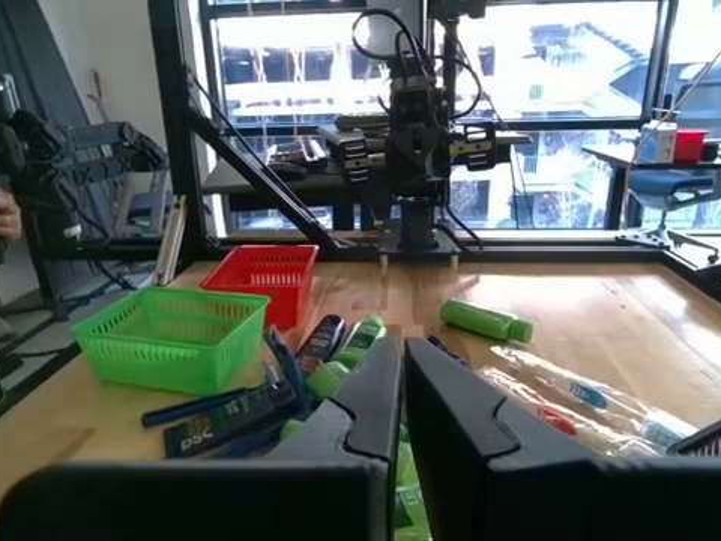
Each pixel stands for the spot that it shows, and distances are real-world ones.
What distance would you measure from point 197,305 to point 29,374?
0.160 m

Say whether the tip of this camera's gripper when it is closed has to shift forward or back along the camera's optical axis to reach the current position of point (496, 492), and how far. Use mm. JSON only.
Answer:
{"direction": "back", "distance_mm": 54}

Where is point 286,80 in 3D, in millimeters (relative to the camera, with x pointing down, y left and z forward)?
(-1373, 536, 3510)

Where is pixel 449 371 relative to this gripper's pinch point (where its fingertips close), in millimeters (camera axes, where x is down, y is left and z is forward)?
(-1, -5, -24)

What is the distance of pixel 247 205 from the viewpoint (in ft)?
3.252

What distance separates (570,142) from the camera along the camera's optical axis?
3450 mm

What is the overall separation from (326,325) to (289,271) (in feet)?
0.600

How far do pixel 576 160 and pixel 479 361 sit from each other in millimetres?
3426

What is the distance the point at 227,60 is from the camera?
11.554 feet

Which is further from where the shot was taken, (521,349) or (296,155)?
(296,155)

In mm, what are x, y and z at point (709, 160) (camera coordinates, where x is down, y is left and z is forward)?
(-494, -1560, 2150)

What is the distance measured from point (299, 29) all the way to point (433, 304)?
130.99 inches

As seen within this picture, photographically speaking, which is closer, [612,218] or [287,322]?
[287,322]

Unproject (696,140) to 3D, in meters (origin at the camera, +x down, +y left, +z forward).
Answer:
(-0.567, -1.463, 2.097)

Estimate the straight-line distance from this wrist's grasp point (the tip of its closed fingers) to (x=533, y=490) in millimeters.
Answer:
63

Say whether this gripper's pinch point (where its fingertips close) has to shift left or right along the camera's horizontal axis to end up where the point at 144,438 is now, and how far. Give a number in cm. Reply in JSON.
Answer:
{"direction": "left", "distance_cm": 17.7}

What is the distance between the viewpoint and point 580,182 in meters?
3.483

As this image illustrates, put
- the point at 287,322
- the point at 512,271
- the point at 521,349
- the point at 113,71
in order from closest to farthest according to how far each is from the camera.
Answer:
the point at 521,349 < the point at 287,322 < the point at 512,271 < the point at 113,71

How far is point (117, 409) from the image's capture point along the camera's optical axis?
1.339 ft

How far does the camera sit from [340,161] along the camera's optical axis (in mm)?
590

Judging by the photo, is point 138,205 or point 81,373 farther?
point 138,205

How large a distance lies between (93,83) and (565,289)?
12.225 ft

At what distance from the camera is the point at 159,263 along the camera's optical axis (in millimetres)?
708

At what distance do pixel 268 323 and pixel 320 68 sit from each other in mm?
3275

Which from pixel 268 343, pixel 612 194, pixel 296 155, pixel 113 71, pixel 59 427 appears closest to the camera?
pixel 59 427

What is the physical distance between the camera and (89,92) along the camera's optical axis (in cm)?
337.5

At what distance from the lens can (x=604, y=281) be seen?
2.178ft
